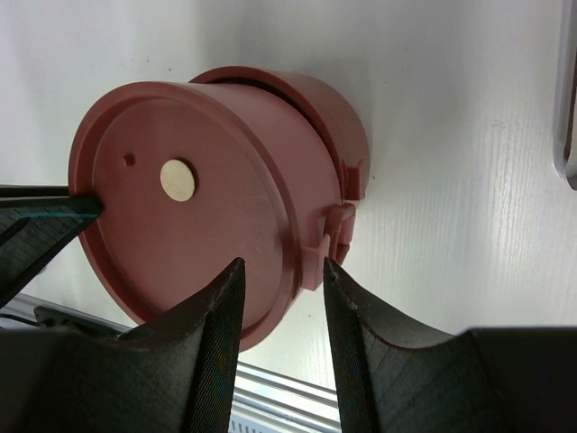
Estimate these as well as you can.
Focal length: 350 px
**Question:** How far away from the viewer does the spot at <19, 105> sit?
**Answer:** 47 centimetres

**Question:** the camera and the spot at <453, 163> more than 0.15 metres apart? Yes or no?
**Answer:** yes

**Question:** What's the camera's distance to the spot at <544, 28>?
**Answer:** 22 centimetres

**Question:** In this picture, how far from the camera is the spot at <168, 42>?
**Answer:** 34 centimetres

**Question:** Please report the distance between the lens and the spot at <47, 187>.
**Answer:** 22 centimetres

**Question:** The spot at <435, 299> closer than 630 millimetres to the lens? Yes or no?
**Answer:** yes

